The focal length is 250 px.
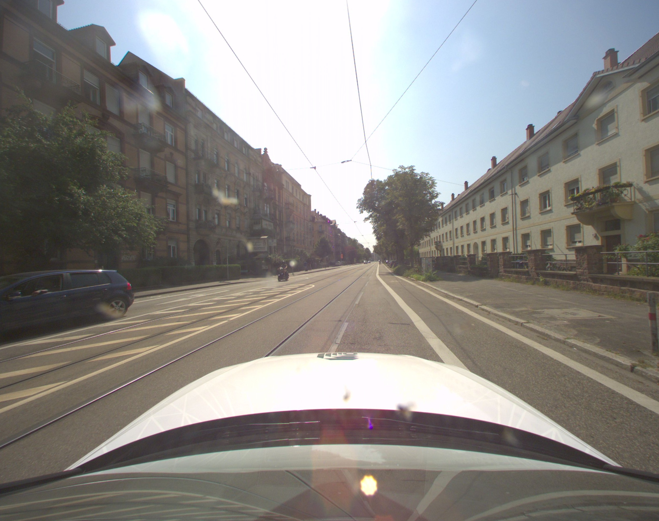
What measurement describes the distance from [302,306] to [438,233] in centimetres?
5237

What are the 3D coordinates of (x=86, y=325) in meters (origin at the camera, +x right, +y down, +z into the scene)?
(-6.57, 1.75, 6.56)

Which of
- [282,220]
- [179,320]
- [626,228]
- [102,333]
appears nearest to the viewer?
[102,333]

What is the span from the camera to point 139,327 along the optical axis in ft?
20.7

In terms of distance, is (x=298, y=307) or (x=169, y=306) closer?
(x=298, y=307)

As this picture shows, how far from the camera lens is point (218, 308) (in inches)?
341

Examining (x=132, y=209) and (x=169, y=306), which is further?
(x=132, y=209)

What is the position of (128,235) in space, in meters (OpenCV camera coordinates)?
(-10.60, -1.20, 12.69)

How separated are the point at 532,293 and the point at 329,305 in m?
7.60

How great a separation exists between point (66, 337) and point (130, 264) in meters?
16.9

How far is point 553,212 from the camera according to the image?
61.3 ft

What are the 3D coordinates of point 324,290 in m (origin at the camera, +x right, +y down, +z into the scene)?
(-0.53, 1.66, 13.27)

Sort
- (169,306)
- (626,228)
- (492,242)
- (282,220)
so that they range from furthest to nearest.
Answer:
(282,220) > (492,242) > (626,228) > (169,306)

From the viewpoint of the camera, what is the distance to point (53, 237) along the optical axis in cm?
1123

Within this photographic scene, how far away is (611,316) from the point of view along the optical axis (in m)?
5.49

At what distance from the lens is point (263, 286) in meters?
16.5

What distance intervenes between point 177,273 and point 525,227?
29.0 metres

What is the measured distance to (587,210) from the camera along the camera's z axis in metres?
14.5

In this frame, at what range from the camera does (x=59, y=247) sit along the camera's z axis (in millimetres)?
12022

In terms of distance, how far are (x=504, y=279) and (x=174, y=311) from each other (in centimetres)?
1609

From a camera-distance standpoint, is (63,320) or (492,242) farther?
(492,242)

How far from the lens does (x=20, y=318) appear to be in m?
5.38

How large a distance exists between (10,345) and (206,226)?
24.7 m
